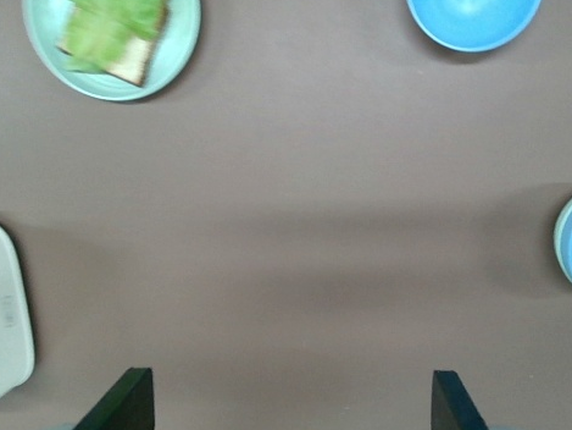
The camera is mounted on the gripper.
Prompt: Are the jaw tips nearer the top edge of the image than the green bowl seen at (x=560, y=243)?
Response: No.

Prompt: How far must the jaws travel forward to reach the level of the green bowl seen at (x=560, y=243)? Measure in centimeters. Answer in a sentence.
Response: The approach-axis offset between the TCP and the green bowl seen at (x=560, y=243) is 34.5 cm.

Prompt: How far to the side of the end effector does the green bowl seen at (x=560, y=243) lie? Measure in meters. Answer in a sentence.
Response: Seen from the wrist camera, the green bowl seen at (x=560, y=243) is offset from the fingertips by 0.265 m right.

